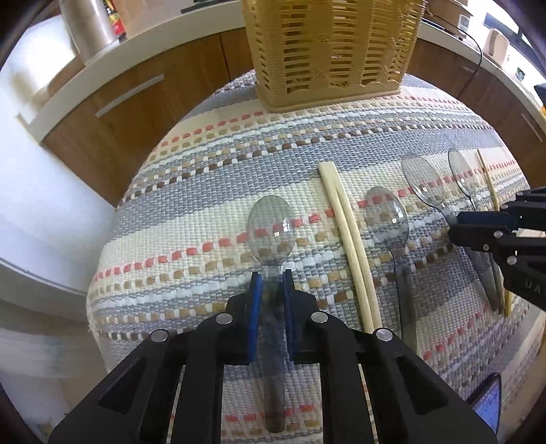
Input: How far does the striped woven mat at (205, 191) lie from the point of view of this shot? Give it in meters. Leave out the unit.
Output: 0.160
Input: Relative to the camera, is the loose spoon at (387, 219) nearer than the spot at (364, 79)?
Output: Yes
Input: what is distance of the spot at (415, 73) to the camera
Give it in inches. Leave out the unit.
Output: 13.7
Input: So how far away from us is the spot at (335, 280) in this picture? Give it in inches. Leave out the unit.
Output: 5.0
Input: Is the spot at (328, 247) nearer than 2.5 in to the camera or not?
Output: No
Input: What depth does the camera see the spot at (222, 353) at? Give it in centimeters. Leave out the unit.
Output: 6.4
